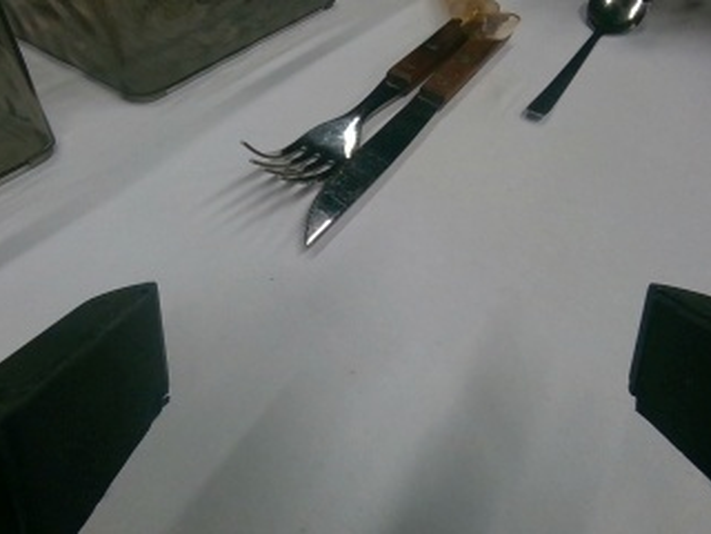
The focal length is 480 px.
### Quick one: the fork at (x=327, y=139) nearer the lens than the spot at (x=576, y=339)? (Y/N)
N

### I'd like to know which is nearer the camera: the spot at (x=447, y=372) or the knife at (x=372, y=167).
The spot at (x=447, y=372) is nearer.

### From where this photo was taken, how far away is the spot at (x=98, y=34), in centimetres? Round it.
18 cm from the camera.

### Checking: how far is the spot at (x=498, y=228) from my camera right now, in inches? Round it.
Depth: 7 in.

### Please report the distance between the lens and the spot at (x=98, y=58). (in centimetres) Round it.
The camera is 19 cm from the spot at (x=98, y=58).

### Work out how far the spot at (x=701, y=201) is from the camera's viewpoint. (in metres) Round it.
Maybe 0.21 m.

